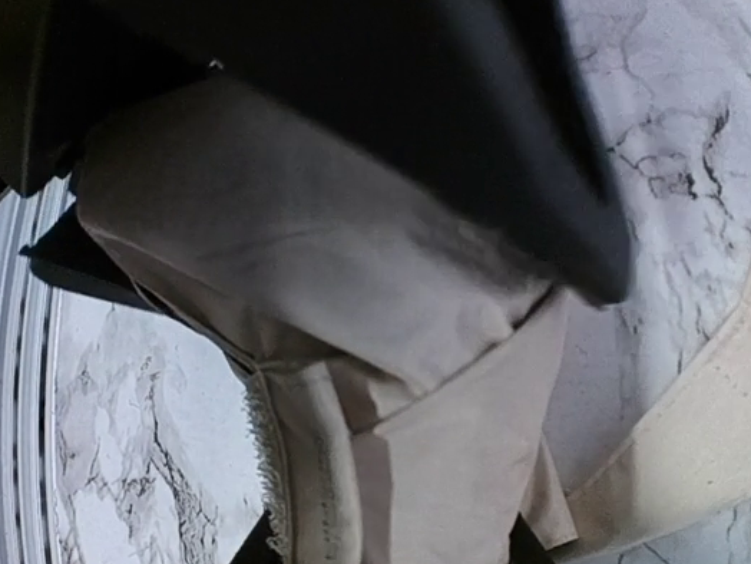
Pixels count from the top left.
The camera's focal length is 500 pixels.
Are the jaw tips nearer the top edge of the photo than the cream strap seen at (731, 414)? no
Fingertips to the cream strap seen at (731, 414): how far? approx 0.078 m
